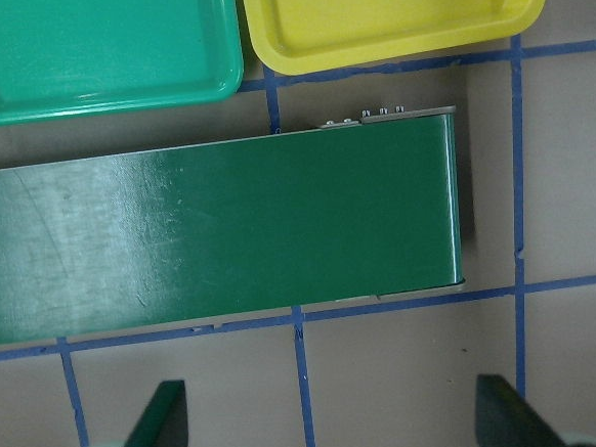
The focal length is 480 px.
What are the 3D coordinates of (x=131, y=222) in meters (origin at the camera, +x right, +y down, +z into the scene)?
(-0.140, -0.001, 0.400)

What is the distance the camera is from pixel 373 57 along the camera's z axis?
42.0 centimetres

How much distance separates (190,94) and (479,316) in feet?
1.221

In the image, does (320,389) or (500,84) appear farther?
(320,389)

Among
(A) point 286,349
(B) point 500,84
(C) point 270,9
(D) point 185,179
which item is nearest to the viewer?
(D) point 185,179

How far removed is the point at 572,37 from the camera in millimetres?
453

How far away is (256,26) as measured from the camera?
409 millimetres

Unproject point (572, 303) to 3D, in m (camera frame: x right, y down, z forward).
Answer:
(0.297, 0.086, 0.517)

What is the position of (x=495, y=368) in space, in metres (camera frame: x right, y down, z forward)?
(0.217, 0.160, 0.529)

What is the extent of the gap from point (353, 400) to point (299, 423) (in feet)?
0.216

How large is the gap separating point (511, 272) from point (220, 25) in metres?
0.381

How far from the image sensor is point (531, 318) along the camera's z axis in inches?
20.40

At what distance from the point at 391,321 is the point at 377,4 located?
1.036 ft

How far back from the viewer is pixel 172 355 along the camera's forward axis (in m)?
0.503

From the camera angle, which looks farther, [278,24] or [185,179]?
[278,24]

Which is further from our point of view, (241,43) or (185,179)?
(241,43)

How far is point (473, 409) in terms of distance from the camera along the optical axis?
1.770ft

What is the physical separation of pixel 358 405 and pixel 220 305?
0.217 metres

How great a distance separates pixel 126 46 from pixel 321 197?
227 millimetres

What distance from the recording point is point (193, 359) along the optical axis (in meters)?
0.505

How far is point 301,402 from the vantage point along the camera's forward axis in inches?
20.66

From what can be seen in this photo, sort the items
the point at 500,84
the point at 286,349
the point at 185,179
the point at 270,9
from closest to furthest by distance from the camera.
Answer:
1. the point at 185,179
2. the point at 270,9
3. the point at 500,84
4. the point at 286,349

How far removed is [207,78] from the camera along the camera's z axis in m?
0.440
